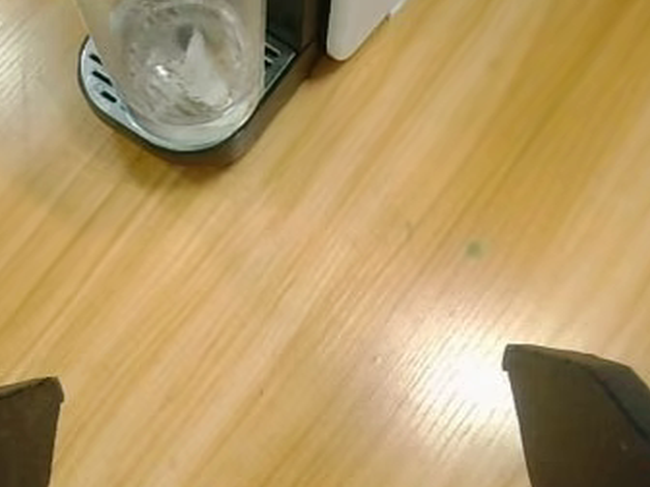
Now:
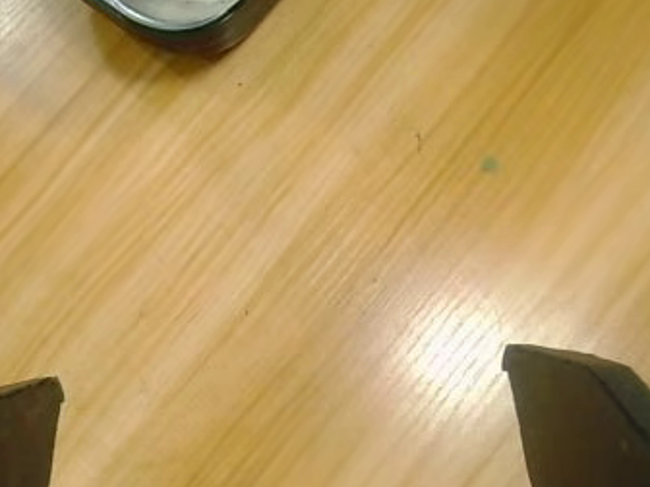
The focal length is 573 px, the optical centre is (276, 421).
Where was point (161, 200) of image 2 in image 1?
[181, 294]
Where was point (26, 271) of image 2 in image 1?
[64, 364]
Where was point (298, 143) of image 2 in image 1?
[302, 238]
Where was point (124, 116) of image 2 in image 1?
[147, 220]
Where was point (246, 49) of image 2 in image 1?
[251, 155]
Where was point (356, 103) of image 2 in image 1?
[352, 199]
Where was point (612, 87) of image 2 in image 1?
[581, 172]
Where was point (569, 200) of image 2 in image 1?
[547, 276]
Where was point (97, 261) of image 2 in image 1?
[127, 352]
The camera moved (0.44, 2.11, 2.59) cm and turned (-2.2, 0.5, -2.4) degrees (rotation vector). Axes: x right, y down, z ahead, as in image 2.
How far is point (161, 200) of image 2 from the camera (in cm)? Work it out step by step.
Same point in image 1: (181, 294)
Lens distortion: small
Corrected for the turn = (181, 294) rotated by (2.2, -0.5, 2.4) degrees = (181, 266)
Parallax in y = 266 - 200 = 66 px
Pixels from centre = 266 - 421 = -155 px
Depth = (focal length · move down - pixels from centre · move ahead) / parallax = (573 · 2.11 - (-155) · 2.59) / 66 = (1209.03 - (-401.45)) / 66 = 1610.48 / 66 = 24.4 cm
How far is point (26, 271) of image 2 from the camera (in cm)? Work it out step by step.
Same point in image 1: (64, 364)
Lens distortion: small
Corrected for the turn = (64, 364) rotated by (2.2, -0.5, 2.4) degrees = (60, 332)
Parallax in y = 332 - 271 = 61 px
Pixels from centre = 332 - 421 = -89 px
Depth = (focal length · move down - pixels from centre · move ahead) / parallax = (573 · 2.11 - (-89) · 2.59) / 61 = (1209.03 - (-230.51)) / 61 = 1439.54 / 61 = 23.6 cm
